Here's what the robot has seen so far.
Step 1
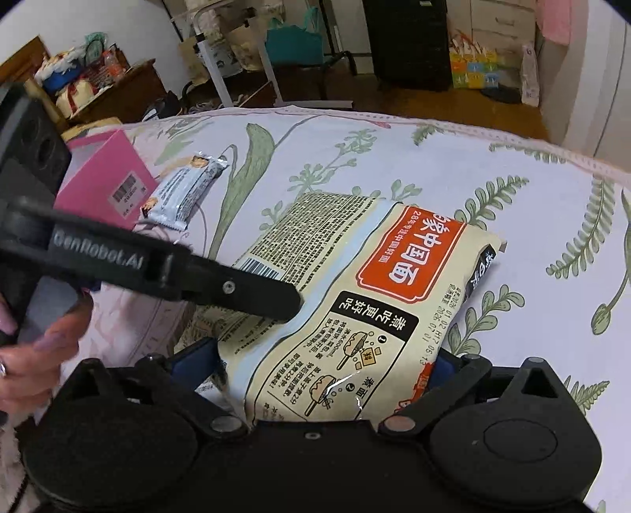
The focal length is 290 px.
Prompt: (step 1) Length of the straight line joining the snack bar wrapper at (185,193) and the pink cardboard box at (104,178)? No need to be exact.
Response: 109 mm

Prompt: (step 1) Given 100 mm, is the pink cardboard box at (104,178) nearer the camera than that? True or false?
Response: false

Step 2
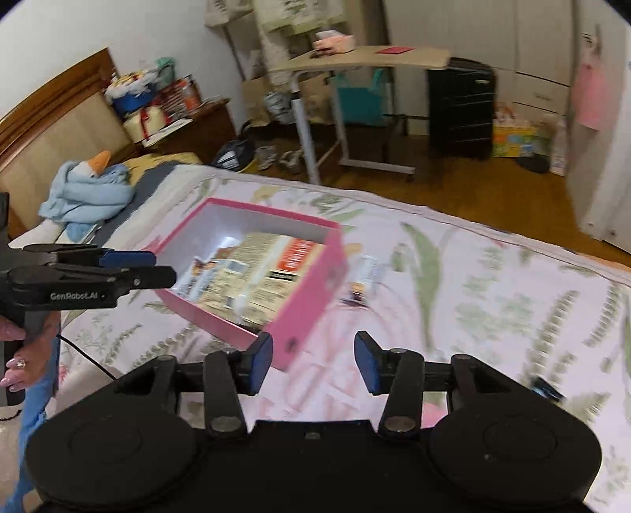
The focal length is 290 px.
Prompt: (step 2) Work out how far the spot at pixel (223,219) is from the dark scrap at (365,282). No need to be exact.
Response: 315 mm

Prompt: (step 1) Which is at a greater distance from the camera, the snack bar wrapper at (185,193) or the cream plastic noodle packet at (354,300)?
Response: the snack bar wrapper

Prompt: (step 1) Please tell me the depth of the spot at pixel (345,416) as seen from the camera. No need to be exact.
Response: 105 mm

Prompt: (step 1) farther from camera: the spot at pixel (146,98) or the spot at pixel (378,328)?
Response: the spot at pixel (146,98)

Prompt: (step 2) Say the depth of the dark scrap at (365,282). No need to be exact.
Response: 452 mm

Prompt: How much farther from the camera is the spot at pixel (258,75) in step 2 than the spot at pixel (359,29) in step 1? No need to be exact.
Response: 461 mm

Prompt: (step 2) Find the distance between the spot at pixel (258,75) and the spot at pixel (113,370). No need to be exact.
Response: 1847 mm

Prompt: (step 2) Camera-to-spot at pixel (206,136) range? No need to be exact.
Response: 1217 mm

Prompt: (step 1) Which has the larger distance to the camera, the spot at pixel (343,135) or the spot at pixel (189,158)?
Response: the spot at pixel (189,158)

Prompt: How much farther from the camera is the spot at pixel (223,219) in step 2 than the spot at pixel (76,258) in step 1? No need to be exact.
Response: 501 mm

